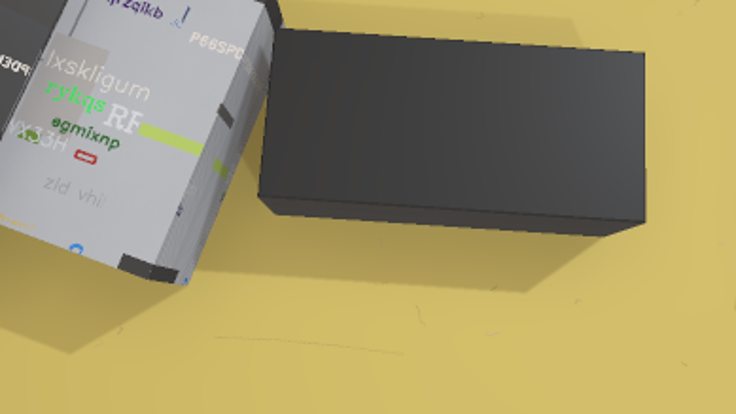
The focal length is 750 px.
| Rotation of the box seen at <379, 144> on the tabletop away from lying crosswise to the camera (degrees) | 4 degrees |
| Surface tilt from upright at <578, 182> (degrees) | 90 degrees |
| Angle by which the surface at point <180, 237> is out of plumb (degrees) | 0 degrees |
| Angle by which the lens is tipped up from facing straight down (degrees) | 8 degrees |
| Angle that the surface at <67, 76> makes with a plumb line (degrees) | 90 degrees |
